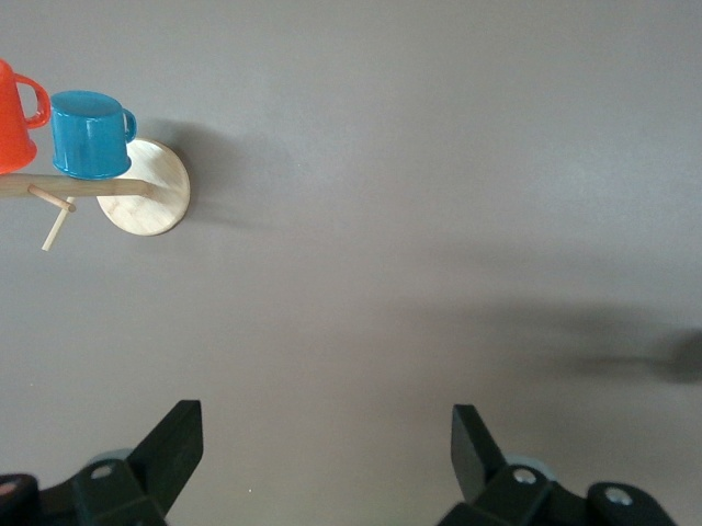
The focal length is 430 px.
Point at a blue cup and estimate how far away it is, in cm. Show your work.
Position in the image: (93, 128)
Edges: (93, 92), (93, 179)
Size in pixels = 179 − 92 = 87 px
True size ≈ 9.1 cm
Depth = focal length × true size / size in pixels = 430 × 9.1 / 87 = 45.0 cm
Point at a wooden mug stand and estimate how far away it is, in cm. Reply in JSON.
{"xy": [145, 202], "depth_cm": 57.7}
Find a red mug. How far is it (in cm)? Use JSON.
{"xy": [18, 148], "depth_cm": 32.6}
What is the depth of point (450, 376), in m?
0.608
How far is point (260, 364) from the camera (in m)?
0.622
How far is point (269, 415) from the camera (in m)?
0.636
